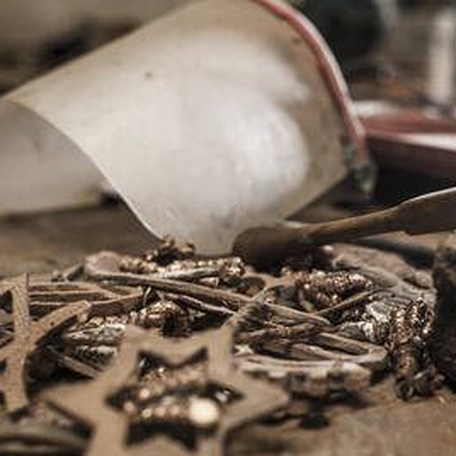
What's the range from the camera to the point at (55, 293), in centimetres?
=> 50.1 cm
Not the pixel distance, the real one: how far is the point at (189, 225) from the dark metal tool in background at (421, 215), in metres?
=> 0.210 m
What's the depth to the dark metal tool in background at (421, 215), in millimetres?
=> 461 mm
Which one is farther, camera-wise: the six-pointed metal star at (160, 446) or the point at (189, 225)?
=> the point at (189, 225)
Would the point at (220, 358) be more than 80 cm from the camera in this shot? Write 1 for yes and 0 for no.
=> 0
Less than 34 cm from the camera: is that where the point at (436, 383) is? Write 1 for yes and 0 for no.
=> 0
